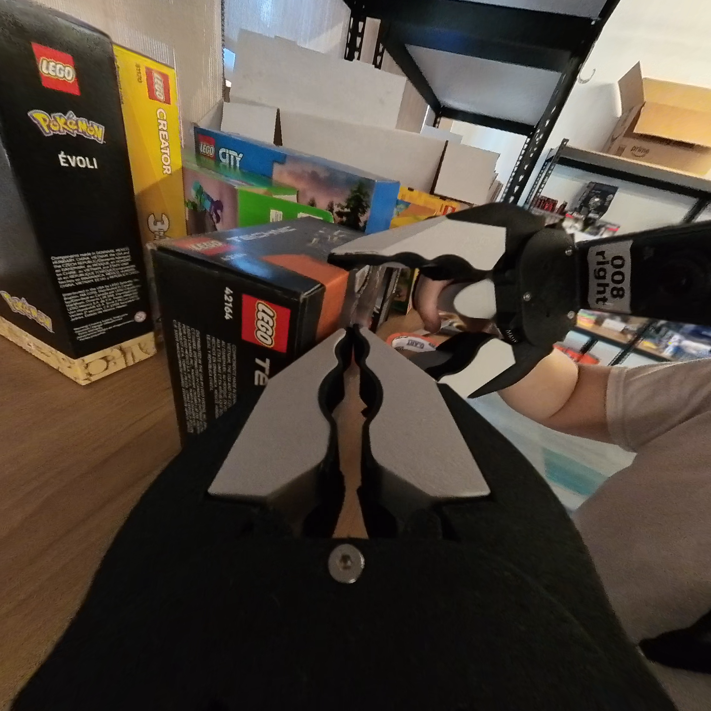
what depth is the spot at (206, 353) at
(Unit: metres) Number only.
0.133

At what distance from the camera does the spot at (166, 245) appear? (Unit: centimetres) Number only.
11.7

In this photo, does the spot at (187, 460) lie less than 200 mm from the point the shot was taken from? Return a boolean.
True

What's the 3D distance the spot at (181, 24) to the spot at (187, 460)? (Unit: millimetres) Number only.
762

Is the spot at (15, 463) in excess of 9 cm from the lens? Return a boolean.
True

